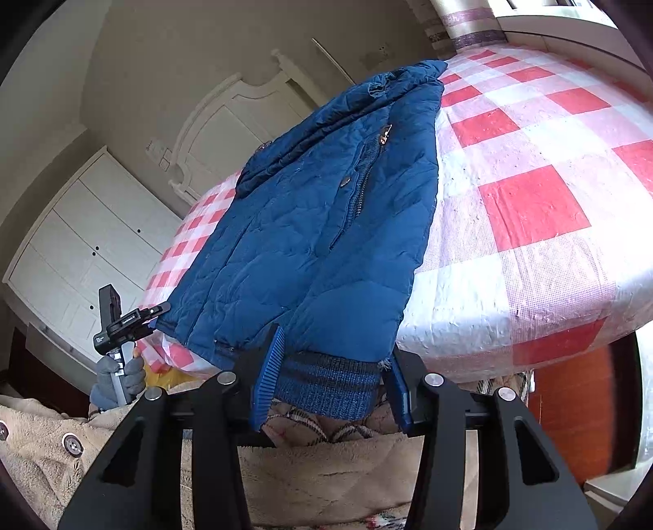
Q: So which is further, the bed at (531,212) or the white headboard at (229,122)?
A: the white headboard
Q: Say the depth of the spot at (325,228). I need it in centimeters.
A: 19.6 cm
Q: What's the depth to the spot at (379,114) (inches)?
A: 11.0 in
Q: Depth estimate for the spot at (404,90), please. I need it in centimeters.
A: 27.8 cm
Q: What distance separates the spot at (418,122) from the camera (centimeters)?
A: 20.3 cm
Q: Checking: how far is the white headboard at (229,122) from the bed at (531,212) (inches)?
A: 64.5 in
